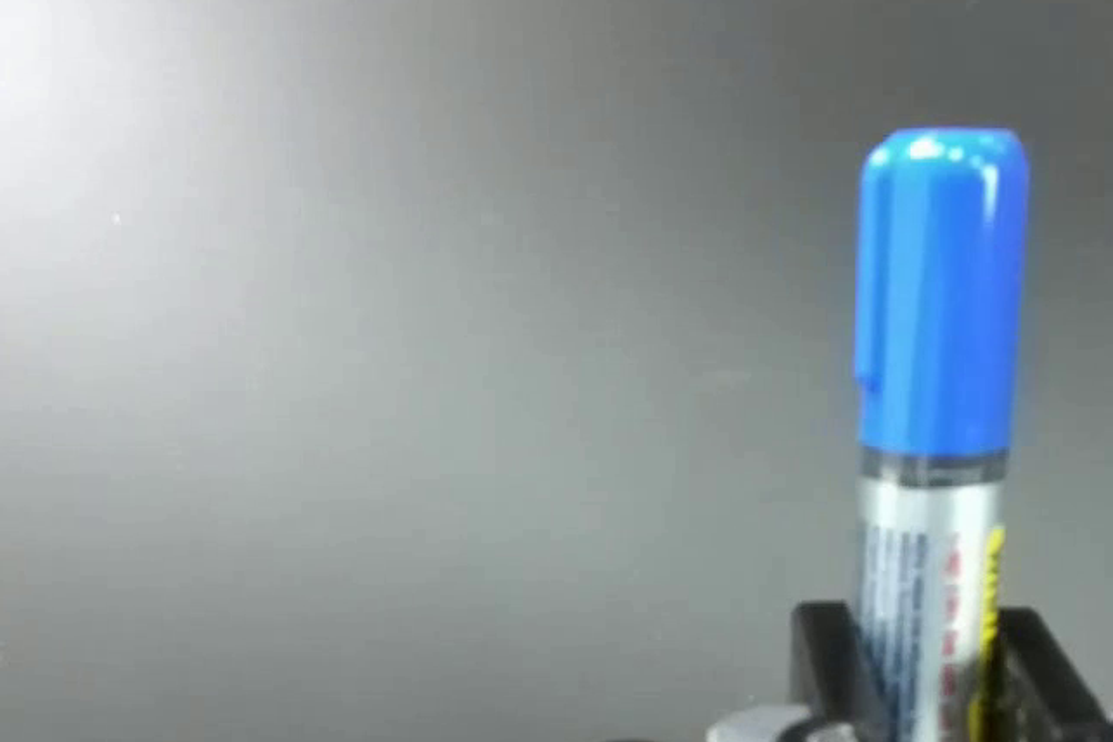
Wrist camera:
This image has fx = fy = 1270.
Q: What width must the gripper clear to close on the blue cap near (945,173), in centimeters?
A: The span of the blue cap near (945,173) from edge to edge is 1.9 centimeters.
